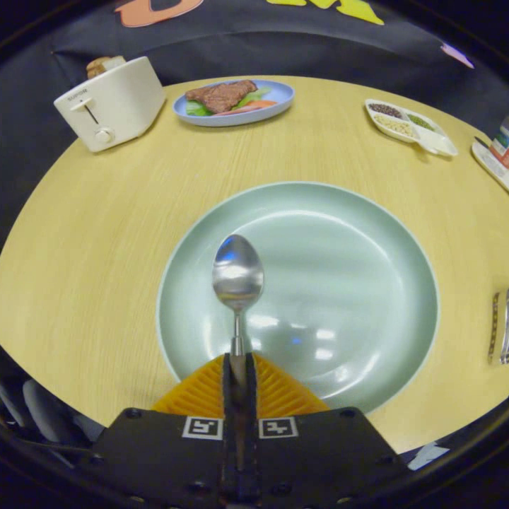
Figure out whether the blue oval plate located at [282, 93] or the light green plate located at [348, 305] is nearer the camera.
light green plate
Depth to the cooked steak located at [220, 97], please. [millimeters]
277
